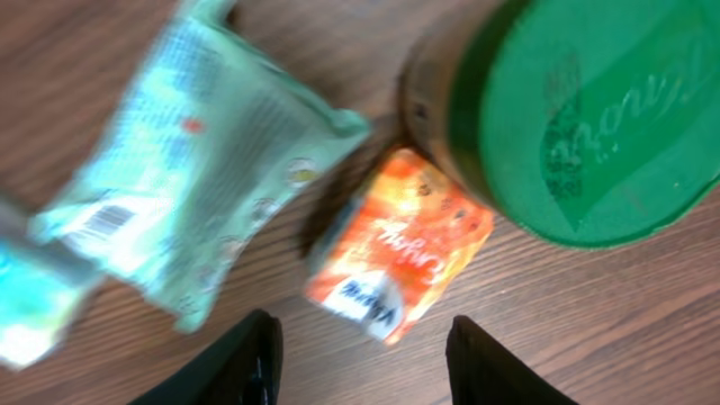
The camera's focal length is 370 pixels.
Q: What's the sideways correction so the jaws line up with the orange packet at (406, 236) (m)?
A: 0.019 m to the right
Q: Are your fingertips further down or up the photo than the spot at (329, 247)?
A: down
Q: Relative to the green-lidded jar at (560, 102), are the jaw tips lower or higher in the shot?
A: lower
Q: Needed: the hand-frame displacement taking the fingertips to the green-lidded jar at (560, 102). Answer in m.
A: 0.044 m to the right, 0.057 m up, 0.009 m forward
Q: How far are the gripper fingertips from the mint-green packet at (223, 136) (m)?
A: 0.081 m
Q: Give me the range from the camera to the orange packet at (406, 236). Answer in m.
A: 0.148 m
